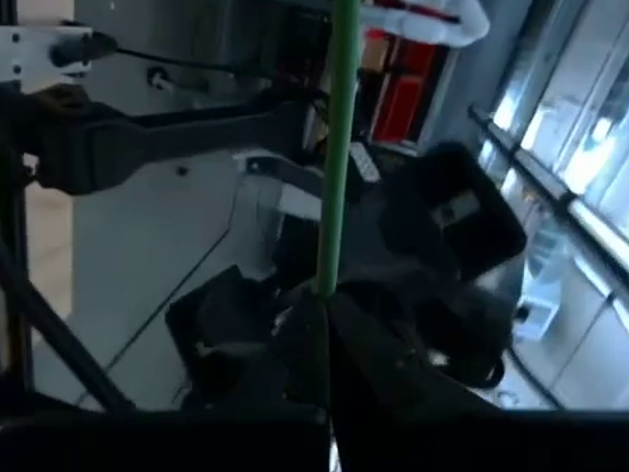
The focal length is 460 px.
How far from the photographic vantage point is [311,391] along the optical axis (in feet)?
0.202

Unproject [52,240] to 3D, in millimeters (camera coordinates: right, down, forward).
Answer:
(-364, 6, 603)

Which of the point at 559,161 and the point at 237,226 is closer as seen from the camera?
the point at 559,161

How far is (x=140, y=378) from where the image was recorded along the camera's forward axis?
10.816ft

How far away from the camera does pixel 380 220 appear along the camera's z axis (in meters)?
0.216

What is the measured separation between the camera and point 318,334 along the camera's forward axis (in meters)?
0.081

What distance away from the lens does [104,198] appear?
2190 mm

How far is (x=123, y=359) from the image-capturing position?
2923mm

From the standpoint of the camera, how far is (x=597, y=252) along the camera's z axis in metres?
2.142

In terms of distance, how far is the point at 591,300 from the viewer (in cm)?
351.3

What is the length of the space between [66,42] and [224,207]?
383.0 cm

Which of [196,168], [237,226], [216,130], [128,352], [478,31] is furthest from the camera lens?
[237,226]

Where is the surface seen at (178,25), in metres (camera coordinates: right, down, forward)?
(-0.740, -1.142, 2.404)

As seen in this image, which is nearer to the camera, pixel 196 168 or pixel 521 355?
pixel 196 168

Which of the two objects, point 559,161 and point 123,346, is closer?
point 123,346

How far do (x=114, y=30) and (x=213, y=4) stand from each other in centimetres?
89.2

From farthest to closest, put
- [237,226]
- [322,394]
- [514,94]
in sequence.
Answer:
[237,226], [514,94], [322,394]

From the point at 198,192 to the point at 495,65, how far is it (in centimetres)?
304.5

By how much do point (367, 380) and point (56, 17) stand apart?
1.901 feet

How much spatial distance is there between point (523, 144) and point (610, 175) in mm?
725

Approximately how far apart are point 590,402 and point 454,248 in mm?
3694

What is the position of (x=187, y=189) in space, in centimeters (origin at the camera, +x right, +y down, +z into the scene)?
(-93.4, -33.7, 325.7)

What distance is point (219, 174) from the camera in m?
3.817
